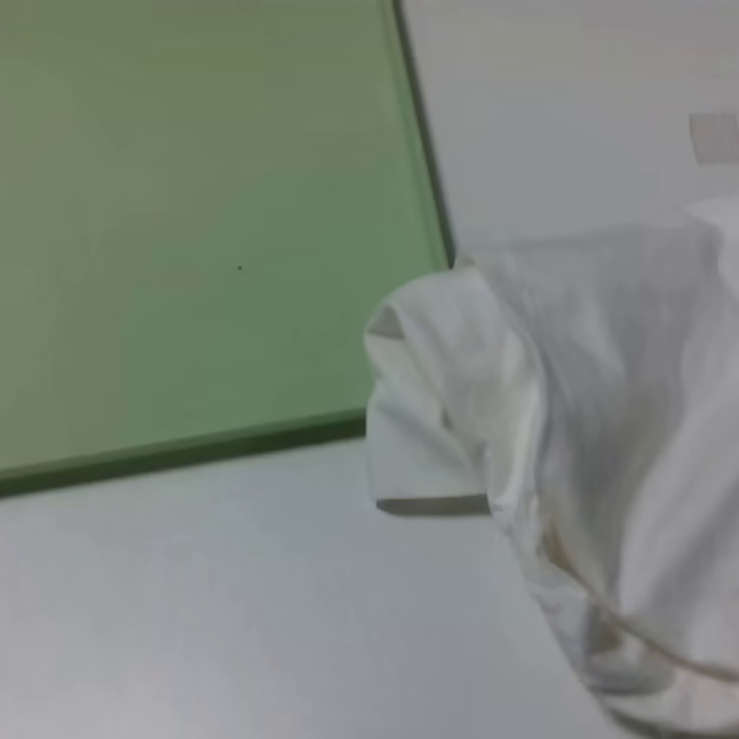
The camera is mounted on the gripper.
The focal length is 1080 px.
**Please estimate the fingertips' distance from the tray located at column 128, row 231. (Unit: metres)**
Estimated at 0.268 metres.

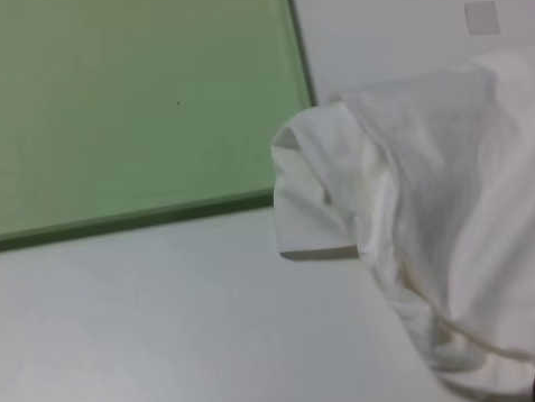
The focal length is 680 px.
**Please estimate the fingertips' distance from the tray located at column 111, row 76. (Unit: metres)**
Estimated at 0.310 metres.

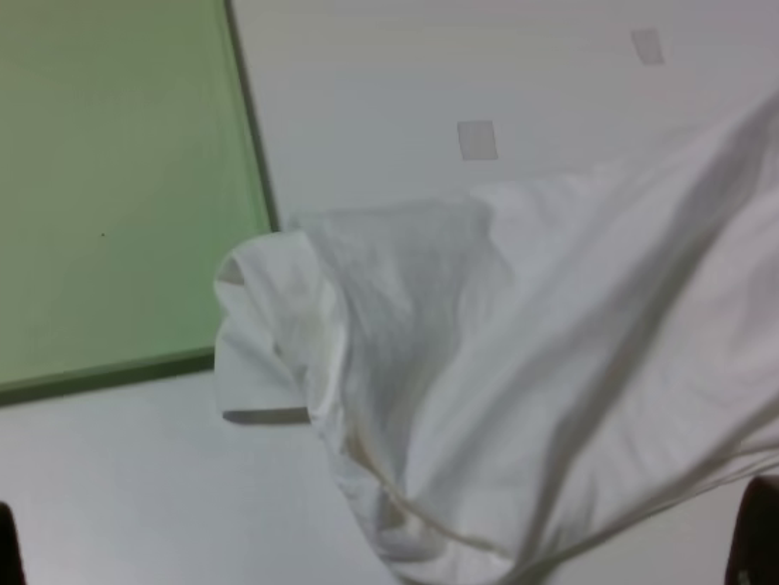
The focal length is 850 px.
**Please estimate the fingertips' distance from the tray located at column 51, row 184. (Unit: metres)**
Estimated at 0.278 metres.

